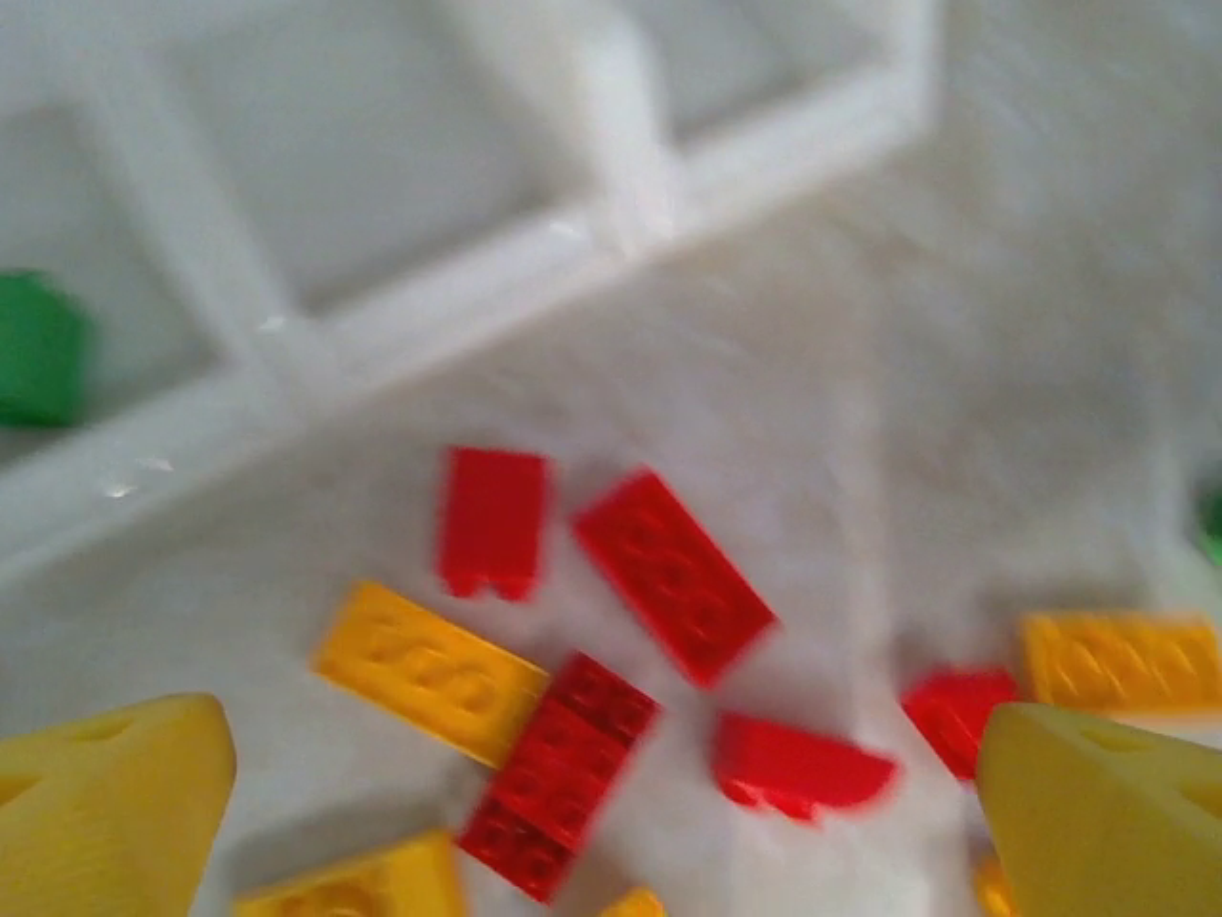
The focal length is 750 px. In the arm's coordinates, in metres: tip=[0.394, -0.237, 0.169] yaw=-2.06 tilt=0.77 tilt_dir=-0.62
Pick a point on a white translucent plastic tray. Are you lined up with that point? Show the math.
White translucent plastic tray: pixel (298, 201)
Where the gripper would land if lowered straight down: (548, 716)
Offset right in the image ≈ -0.094 m
Offset up in the image ≈ 0.178 m
Image right, in the arm's axes = (cos(yaw), sin(yaw)) = (cos(-2.06), sin(-2.06)) = (-0.470, -0.883)
Image up, in the arm's axes = (-sin(yaw), cos(yaw)) = (0.883, -0.470)
Move = offset right × image right + offset up × image up = -0.094 × (-0.470, -0.883) + 0.178 × (0.883, -0.470) = (0.201, -0.001) m
Target = tip + move = (0.394, -0.237) + (0.201, -0.001) = (0.595, -0.238) m
Distance to move = √(0.201² + (-0.001)²) = 0.201 m
Lined up (within 0.02 m)? 0.201 ≥ 0.02, so no
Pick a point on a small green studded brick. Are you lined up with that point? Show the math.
Small green studded brick: pixel (44, 329)
Where the gripper would land if lowered straight down: (548, 716)
Offset right in the image ≈ -0.156 m
Offset up in the image ≈ 0.112 m
Image right, in the arm's axes = (cos(yaw), sin(yaw)) = (cos(-2.06), sin(-2.06)) = (-0.470, -0.883)
Image up, in the arm's axes = (-sin(yaw), cos(yaw)) = (0.883, -0.470)
Move = offset right × image right + offset up × image up = -0.156 × (-0.470, -0.883) + 0.112 × (0.883, -0.470) = (0.172, 0.085) m
Target = tip + move = (0.394, -0.237) + (0.172, 0.085) = (0.566, -0.152) m
Distance to move = √(0.172² + 0.085²) = 0.192 m
Lined up (within 0.02 m)? 0.192 ≥ 0.02, so no
